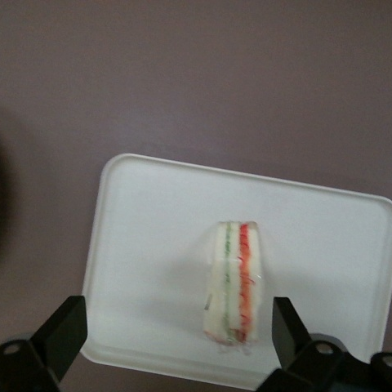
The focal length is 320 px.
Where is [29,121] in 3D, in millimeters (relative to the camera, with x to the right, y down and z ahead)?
(-213, -95, 410)

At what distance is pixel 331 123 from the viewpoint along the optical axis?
1.305ft

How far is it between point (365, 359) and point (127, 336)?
0.993 feet

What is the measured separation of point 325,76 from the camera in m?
0.399

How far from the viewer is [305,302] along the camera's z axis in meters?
0.394

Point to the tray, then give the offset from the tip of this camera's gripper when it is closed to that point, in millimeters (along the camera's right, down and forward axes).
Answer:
(146, 204), offset (-55, -44, 239)

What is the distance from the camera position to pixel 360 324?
1.285ft

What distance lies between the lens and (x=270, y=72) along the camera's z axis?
15.79 inches

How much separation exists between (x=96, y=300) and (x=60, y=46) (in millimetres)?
326

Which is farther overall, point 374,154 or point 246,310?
point 374,154

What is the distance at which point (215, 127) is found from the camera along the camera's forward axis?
15.85 inches

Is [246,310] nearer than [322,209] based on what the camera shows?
Yes

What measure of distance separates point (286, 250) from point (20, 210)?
342mm

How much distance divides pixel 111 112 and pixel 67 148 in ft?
0.238

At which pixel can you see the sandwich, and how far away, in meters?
[233, 281], 0.329 meters

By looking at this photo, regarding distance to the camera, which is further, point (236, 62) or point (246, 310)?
point (236, 62)

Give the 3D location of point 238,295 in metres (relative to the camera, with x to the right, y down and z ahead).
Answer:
(0.044, 0.103, 0.324)

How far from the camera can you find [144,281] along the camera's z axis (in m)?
0.401

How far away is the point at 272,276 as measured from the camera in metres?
0.396
